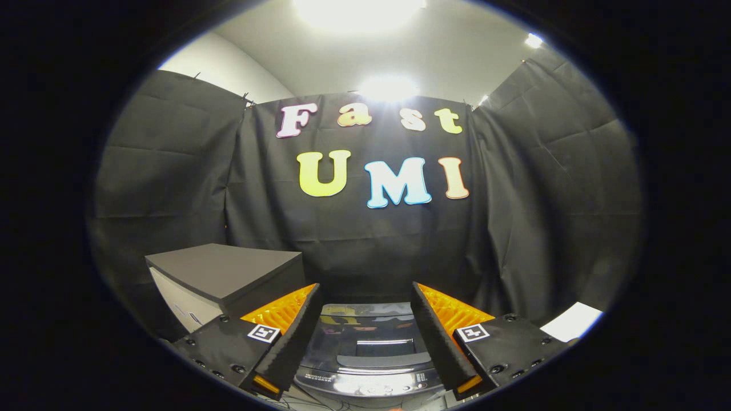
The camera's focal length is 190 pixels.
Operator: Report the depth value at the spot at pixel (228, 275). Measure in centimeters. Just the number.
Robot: 25.0
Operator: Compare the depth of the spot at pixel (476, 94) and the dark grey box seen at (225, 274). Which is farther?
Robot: spot at pixel (476, 94)
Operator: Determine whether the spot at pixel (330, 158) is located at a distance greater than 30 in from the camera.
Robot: yes
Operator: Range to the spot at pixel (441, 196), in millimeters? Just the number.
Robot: 1047
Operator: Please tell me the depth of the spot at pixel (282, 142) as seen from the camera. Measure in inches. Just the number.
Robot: 41.7
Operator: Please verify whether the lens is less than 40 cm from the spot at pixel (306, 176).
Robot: no
